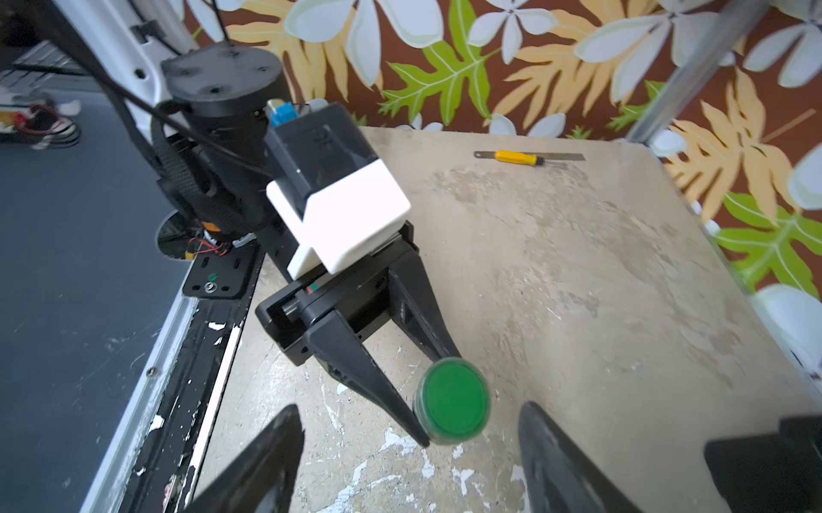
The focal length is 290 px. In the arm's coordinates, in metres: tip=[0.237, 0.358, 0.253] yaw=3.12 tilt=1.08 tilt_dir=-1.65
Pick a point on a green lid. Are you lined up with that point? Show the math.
Green lid: pixel (455, 390)
Spot straight below the gripper: (386, 456)
Error right in the image ~ 0.024 m
Error up in the image ~ 0.016 m
Image right, in the arm's axes = (cos(yaw), sin(yaw)) = (cos(3.12), sin(3.12)) = (-1.000, 0.022)
Image up, in the arm's axes = (-sin(yaw), cos(yaw)) = (-0.022, -1.000)
Move = error right * image right + error up * image up = 0.024 * (-1.000, 0.022) + 0.016 * (-0.022, -1.000) = (-0.024, -0.015) m
New position = tip + move = (0.237, 0.358) + (-0.024, -0.015) = (0.213, 0.343) m
Distance to move = sqrt((-0.024)**2 + (-0.015)**2) = 0.028 m
Lined up (within 0.02 m)? 0.028 >= 0.02, so no
